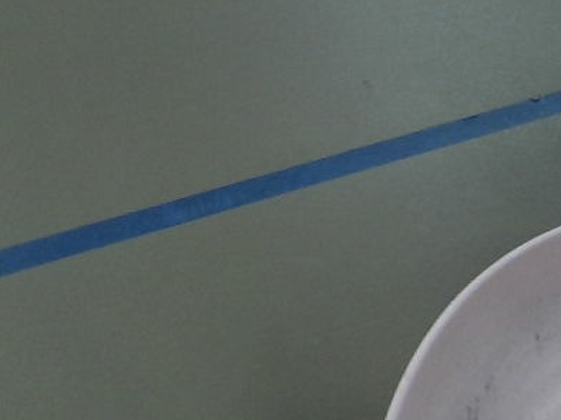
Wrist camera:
The camera sees the point at [548, 168] at a depth of 25.6 centimeters.
The camera sees the point at [547, 46] at a depth of 28.8 centimeters.
The camera sees the point at [218, 154] at a depth of 25.8 centimeters.
The camera sees the point at [98, 340] at a depth of 22.0 centimeters.
The camera sees the point at [504, 225] at a depth of 24.3 centimeters.
The camera sees the point at [264, 202] at a depth of 24.7 centimeters.
